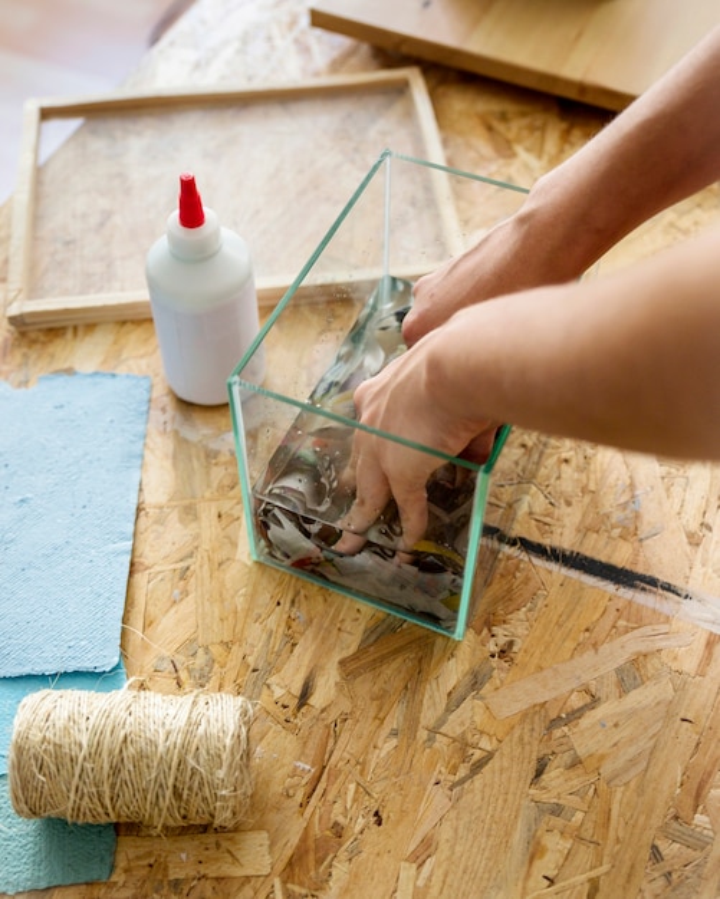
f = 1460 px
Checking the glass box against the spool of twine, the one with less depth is the spool of twine.
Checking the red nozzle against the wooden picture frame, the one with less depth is the red nozzle.
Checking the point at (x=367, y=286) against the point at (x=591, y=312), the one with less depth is the point at (x=591, y=312).
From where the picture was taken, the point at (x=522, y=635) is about 0.702 m away.
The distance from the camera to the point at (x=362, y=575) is 0.697 m.
